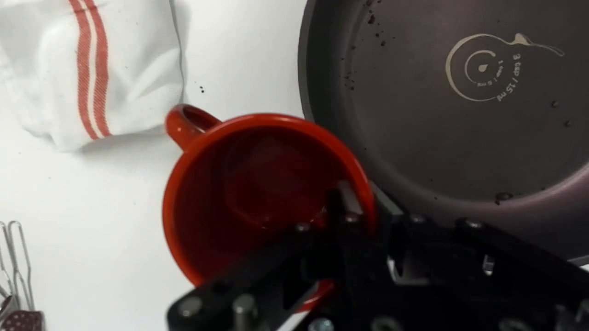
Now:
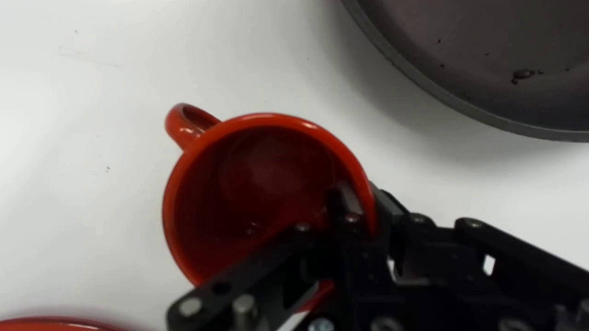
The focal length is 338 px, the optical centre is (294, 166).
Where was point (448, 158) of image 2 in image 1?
hidden
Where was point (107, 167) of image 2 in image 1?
hidden
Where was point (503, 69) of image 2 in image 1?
[486, 193]
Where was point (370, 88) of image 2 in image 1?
hidden
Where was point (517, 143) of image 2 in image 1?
hidden
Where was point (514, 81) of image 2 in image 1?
[497, 202]
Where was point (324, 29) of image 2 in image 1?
hidden
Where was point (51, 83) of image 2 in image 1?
hidden
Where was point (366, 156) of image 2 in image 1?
hidden
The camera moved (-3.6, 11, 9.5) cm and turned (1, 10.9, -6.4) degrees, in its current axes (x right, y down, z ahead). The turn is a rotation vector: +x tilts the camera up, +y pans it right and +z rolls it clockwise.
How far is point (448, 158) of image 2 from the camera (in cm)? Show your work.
Same point in image 1: hidden, so can't triangulate
Depth ≈ 23.3 cm
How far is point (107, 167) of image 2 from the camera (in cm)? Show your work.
Same point in image 1: hidden, so can't triangulate
Depth ≈ 22.4 cm
